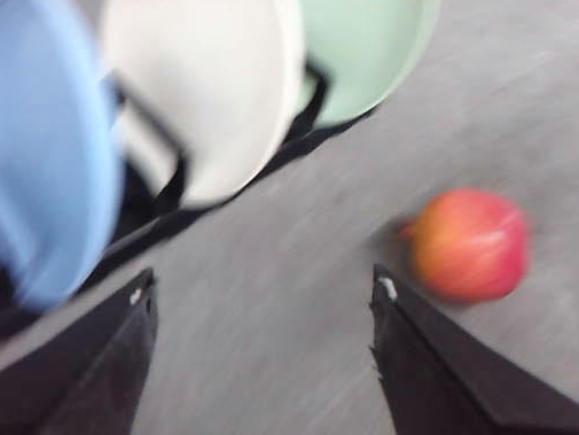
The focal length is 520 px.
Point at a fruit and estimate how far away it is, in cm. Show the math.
Location: (469, 243)
Edges: (455, 188), (484, 300)
Span in the image = sqrt((484 - 455)^2 + (300 - 188)^2) = 116 px
Actual span: about 8.0 cm
Distance = focal length * actual span / span in the image = 520 * 8.0 / 116 = 35.9 cm
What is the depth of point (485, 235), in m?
0.351
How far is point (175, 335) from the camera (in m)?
0.352
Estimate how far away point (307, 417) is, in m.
0.329
